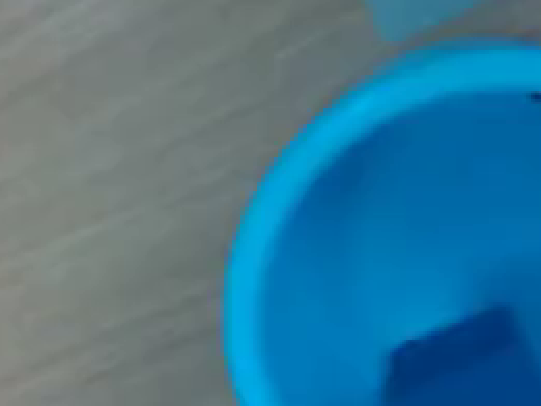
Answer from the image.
> Between pixel 7,32 and the blue cup seen at 249,320, what's closest to the camera? Return JSON.
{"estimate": "blue cup seen at 249,320"}
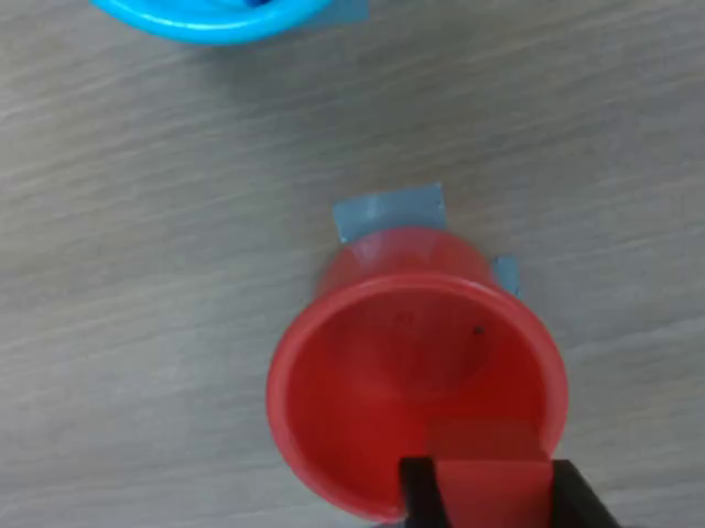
> Between the held red cube seen at 491,466 and pixel 445,265, what's closest to the camera? Return JSON.
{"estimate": "held red cube seen at 491,466"}
